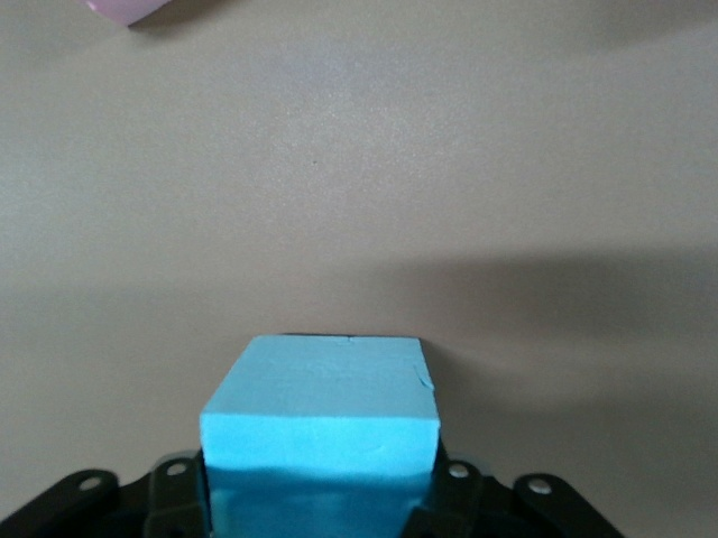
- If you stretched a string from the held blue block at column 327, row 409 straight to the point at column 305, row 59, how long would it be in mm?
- roughly 134 mm
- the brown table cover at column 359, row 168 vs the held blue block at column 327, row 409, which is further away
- the brown table cover
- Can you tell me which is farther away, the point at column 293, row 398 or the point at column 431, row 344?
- the point at column 431, row 344
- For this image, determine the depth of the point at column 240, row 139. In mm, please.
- roughly 182 mm
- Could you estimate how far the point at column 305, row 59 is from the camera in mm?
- roughly 171 mm
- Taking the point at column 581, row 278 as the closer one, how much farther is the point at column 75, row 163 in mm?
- roughly 45 mm
